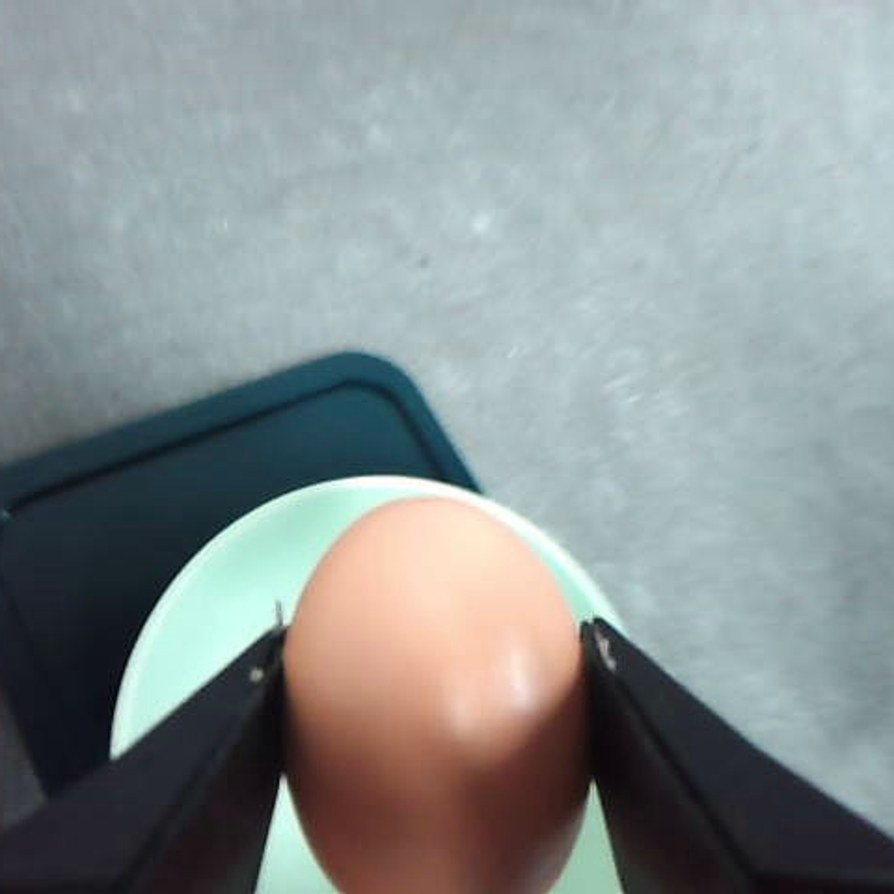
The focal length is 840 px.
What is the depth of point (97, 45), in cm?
36.8
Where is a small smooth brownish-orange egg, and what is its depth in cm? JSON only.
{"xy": [434, 744], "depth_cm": 9.5}
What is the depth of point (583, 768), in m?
0.108
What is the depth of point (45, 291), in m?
0.306
